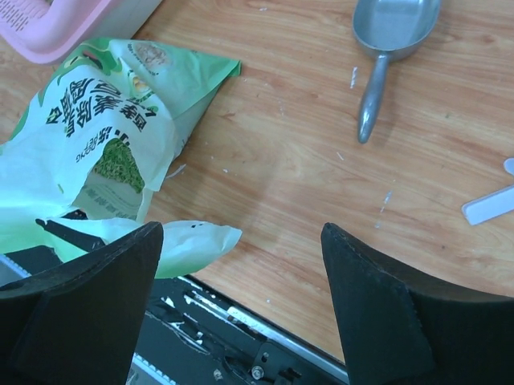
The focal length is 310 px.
What's the fingertip-to-target distance if the target is the scoop at <391, 28>? Round it. Answer: That's about 31 cm.
